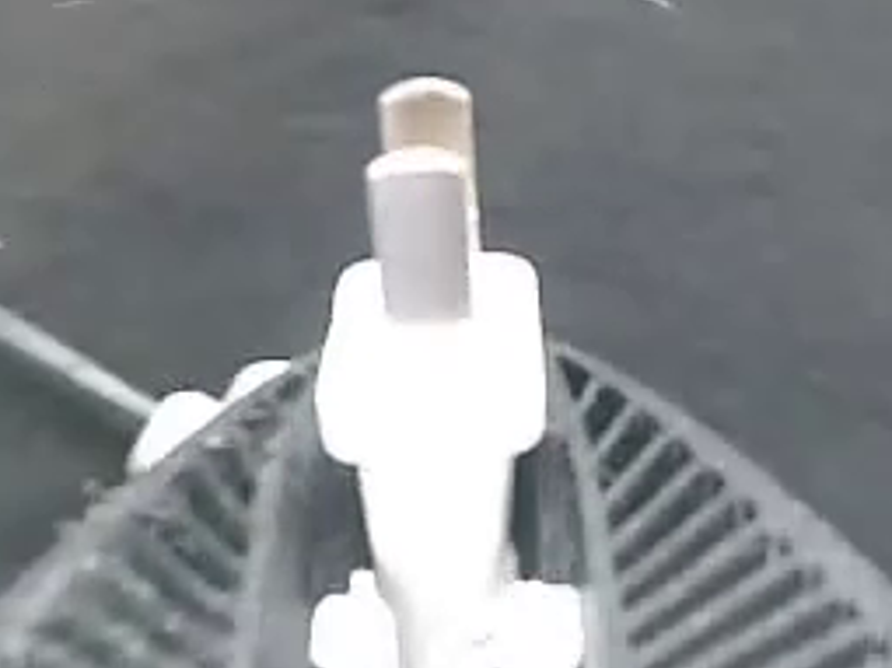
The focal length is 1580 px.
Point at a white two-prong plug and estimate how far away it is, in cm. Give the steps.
Position in the image: (428, 288)
Edge pixels: (320, 433), (543, 433)
Span in the image = 543 − 320 = 223 px
Actual span ≈ 1.6 cm
Distance = focal length × actual span / span in the image = 1580 × 1.6 / 223 = 11.3 cm
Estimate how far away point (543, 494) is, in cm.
11.8
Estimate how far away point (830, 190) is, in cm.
21.9
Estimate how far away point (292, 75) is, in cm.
21.5
